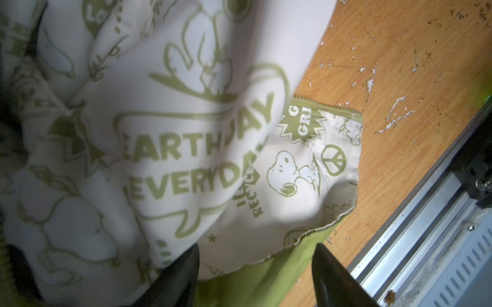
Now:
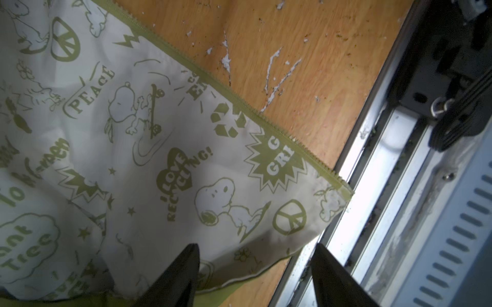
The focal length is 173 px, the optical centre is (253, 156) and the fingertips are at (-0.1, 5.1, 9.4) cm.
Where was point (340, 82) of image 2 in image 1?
[429, 139]
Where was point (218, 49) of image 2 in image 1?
[368, 72]
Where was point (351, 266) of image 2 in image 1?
[395, 275]
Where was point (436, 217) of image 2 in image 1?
[455, 252]
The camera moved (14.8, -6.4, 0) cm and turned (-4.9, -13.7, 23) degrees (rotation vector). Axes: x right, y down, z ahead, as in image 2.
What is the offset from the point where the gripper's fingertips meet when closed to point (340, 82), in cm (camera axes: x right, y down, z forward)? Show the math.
Same point in image 1: (429, 139)
Lens distortion: small
Corrected for the turn = (429, 139) rotated by (4.9, 13.7, -23) degrees = (516, 10)
Parallax in x = 516 - 340 = 176 px
Pixels from centre = 516 - 253 = 263 px
Depth = (focal length * move right - pixels from centre * move ahead) / parallax = (173 * 14.8 - 263 * 0) / 176 = (2560.4 - 0) / 176 = 2560.4 / 176 = 14.5 cm
Right of the camera ~ 7.3 cm
Down from the camera ~ -5.8 cm
Offset = (right, down, depth) - fingertips = (7.3, -5.8, 14.5) - (-0.1, 5.1, 9.4) = (7.4, -10.9, 5.1) cm
Between the fingers? no
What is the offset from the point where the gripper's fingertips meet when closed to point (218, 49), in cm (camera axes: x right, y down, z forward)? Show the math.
Same point in image 1: (368, 72)
Lens distortion: small
Corrected for the turn = (368, 72) rotated by (4.9, 13.7, -23) degrees = (388, -25)
Parallax in x = 388 - 218 = 170 px
Pixels from centre = 388 - 253 = 135 px
Depth = (focal length * move right - pixels from centre * move ahead) / parallax = (173 * 14.8 - 135 * 0) / 170 = (2560.4 - 0) / 170 = 2560.4 / 170 = 15.1 cm
Right of the camera ~ -3.1 cm
Down from the camera ~ -8.8 cm
Offset = (right, down, depth) - fingertips = (-3.1, -8.8, 15.1) - (-0.1, 5.1, 9.4) = (-3.0, -13.9, 5.7) cm
Between the fingers? no
